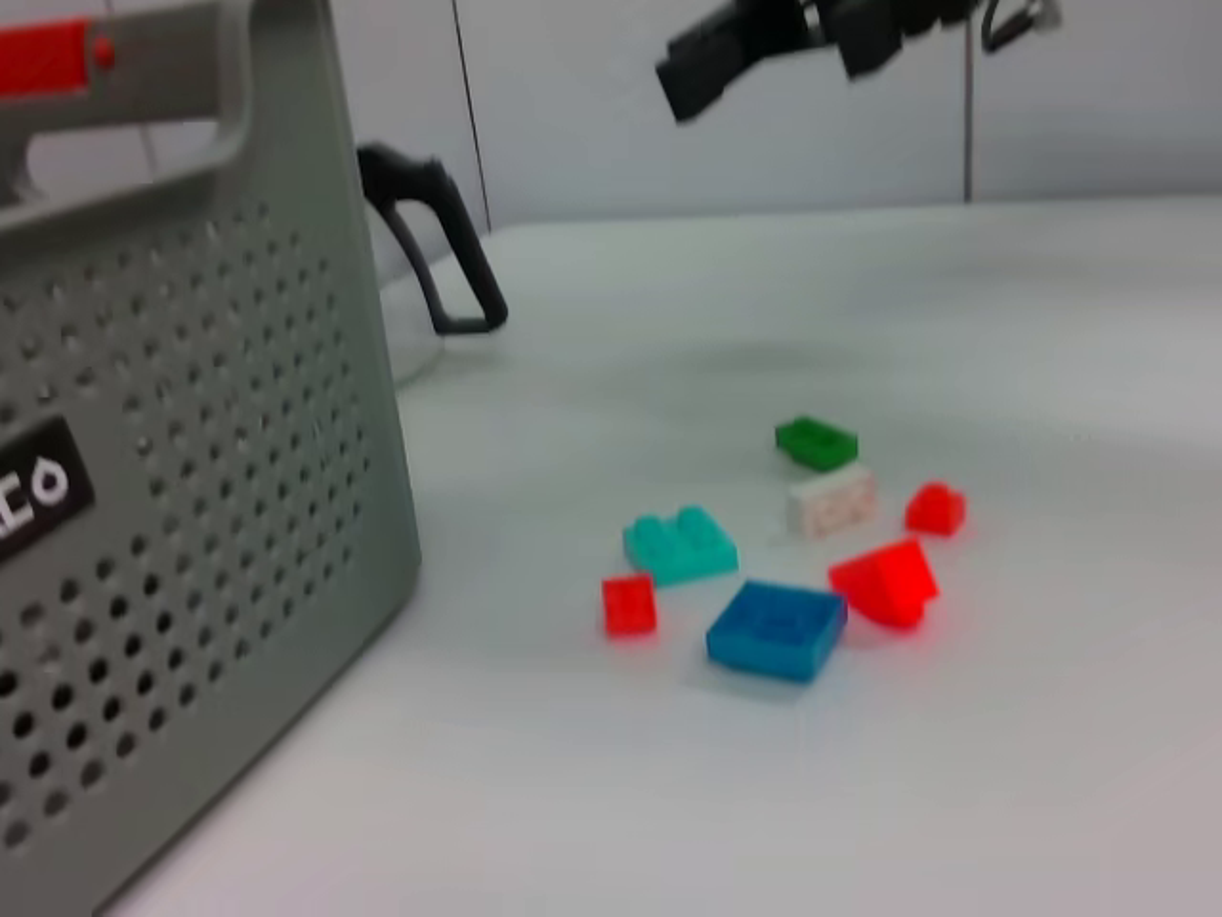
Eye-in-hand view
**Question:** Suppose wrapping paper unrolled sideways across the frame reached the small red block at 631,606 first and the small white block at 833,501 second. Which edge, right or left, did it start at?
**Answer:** left

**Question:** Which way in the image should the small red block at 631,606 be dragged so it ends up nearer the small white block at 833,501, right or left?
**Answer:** right

